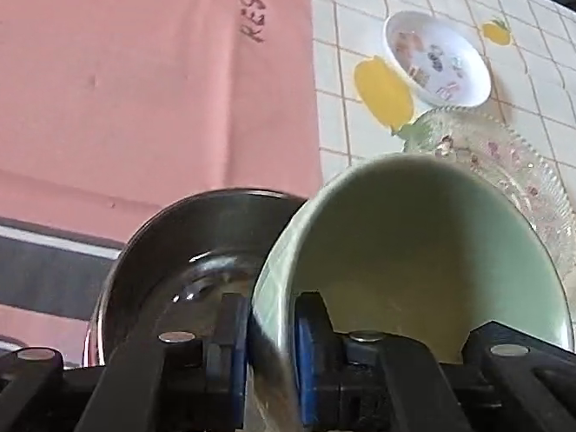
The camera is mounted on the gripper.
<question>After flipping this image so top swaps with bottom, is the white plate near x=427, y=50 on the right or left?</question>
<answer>Right.</answer>
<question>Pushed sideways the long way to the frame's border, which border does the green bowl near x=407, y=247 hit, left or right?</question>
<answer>Left.</answer>
